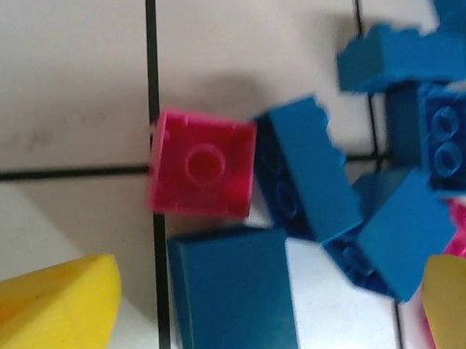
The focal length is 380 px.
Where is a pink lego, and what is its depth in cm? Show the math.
Pixel: (203, 153)
Endpoints: (151, 160), (252, 169)
Size in the image = sqrt((252 - 151)^2 + (169 - 160)^2) = 101 px
Actual size ≈ 3.3 cm
Depth = focal length * actual size / size in the image = 380 * 3.3 / 101 = 12.4 cm
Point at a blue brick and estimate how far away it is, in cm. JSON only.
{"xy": [430, 117], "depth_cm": 16.7}
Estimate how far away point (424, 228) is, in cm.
14.2
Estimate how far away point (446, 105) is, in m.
0.173
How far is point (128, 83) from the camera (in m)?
0.139
